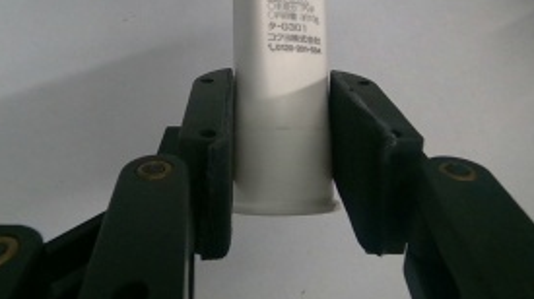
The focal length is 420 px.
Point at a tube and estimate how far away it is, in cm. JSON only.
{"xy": [278, 45], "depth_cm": 9.8}
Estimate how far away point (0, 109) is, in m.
0.133
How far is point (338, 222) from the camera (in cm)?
17.5
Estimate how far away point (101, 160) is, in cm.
14.2
